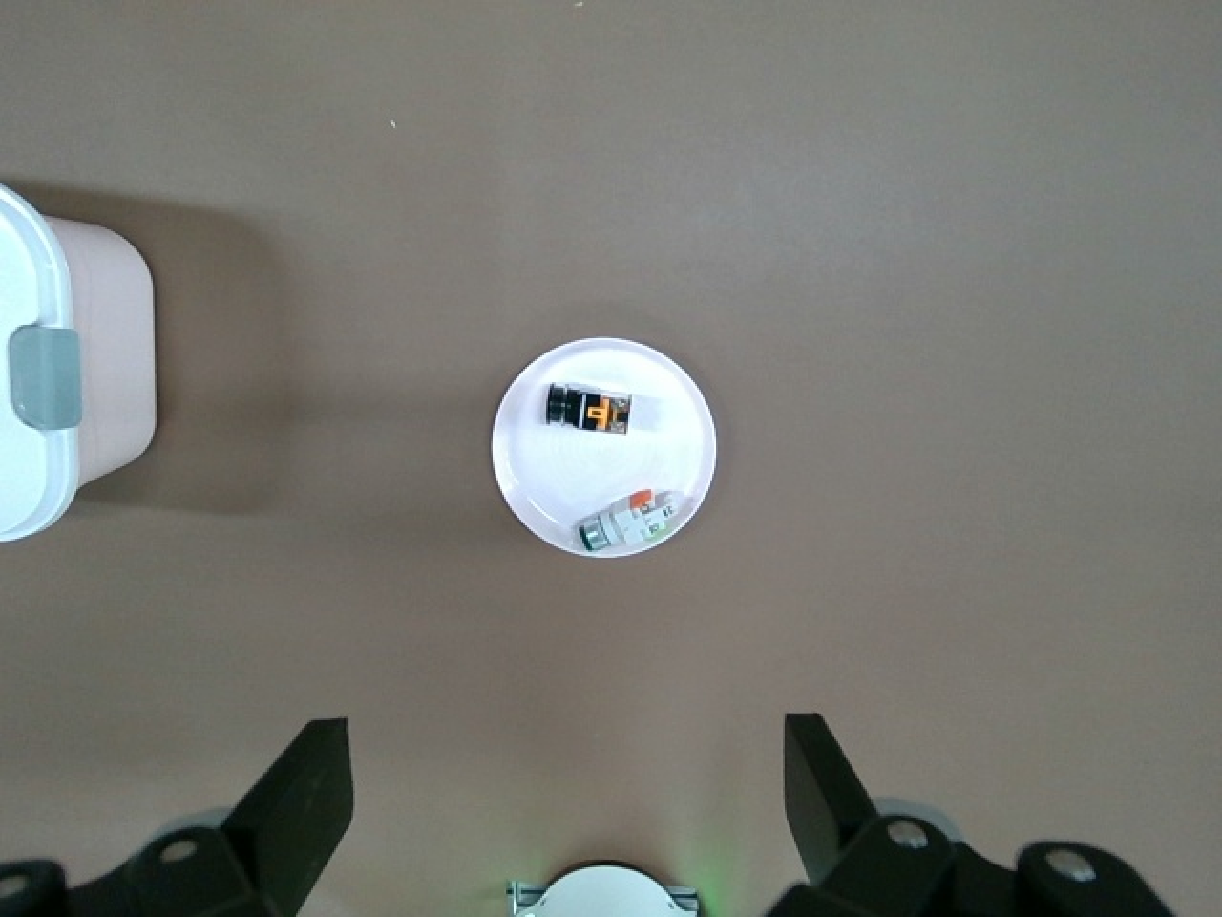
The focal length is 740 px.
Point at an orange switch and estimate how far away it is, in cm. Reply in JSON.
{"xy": [592, 409], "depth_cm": 58.1}
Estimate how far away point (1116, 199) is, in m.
0.569
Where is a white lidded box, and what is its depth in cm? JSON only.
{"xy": [39, 383], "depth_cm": 46.3}
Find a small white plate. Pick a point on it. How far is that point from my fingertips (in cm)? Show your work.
Where the fingertips would meet: at (566, 730), depth ≈ 16.4 cm
Small white plate: at (526, 470), depth ≈ 63.0 cm
Forward = object depth − fingertip depth = 63.0 − 16.4 = 46.6 cm
Right of the fingertips ≈ -6.5 cm
Down from the fingertips ≈ -5.2 cm
Total distance = √(forward² + right² + down²) = √(46.6² + (-6.5)² + (-5.2)²) = 47.3 cm
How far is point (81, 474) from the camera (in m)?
0.522
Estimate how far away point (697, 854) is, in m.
0.716
